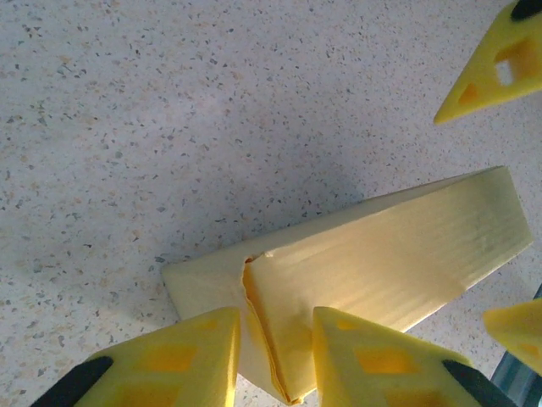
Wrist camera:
<question>Determine whether pixel 372,272 or pixel 483,332 is closer to the camera.</question>
<answer>pixel 372,272</answer>
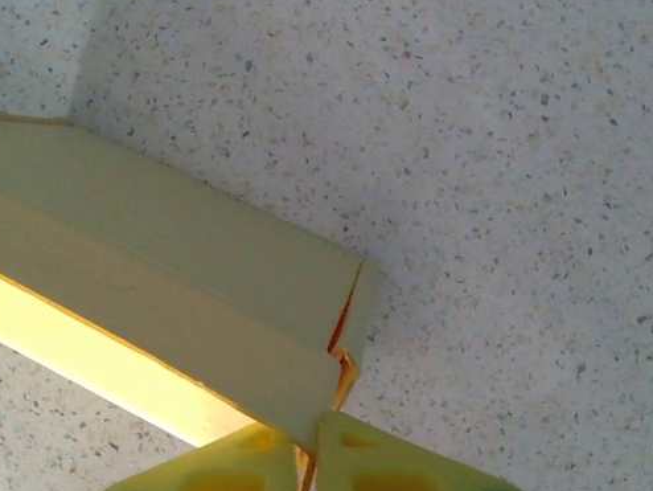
<question>Determine whether pixel 3,130 or pixel 361,43 is closer to the camera.</question>
<answer>pixel 3,130</answer>
